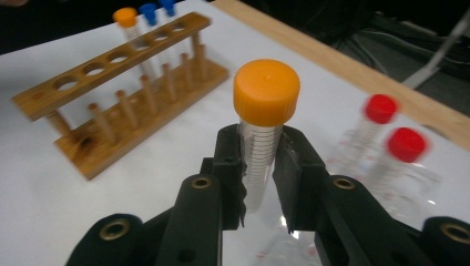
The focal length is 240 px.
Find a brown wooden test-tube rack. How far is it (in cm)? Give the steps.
Pixel: (93, 144)
Edge pixels: (107, 52), (148, 136)
Size in pixels = sqrt((148 - 107)^2 + (136 - 52)^2) = 93 px
Actual size: about 10.5 cm
Distance from the camera = focal length * actual size / size in pixels = 240 * 10.5 / 93 = 27.1 cm
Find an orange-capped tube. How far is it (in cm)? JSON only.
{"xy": [266, 82], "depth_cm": 6.7}
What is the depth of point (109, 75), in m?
0.251
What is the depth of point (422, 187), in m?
0.264
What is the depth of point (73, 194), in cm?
25.2
